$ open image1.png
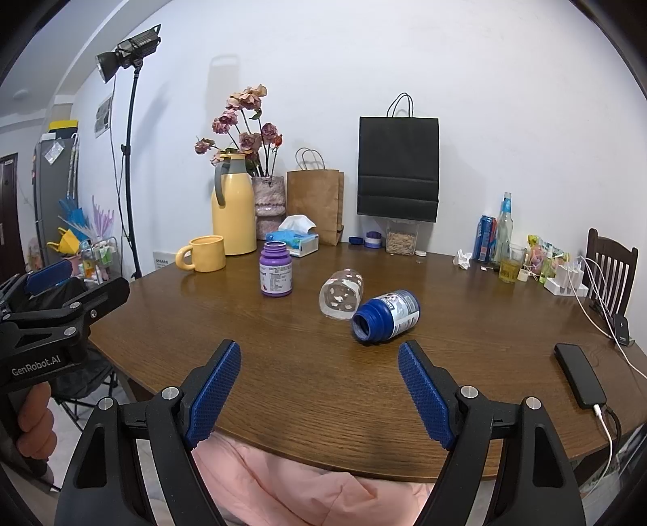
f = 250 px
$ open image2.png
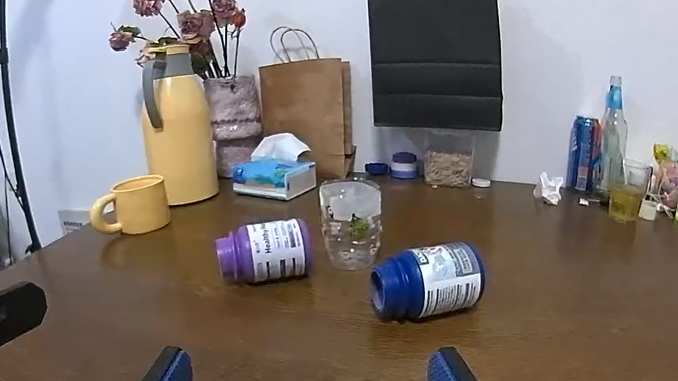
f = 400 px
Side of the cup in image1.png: right.
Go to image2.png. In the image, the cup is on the left.
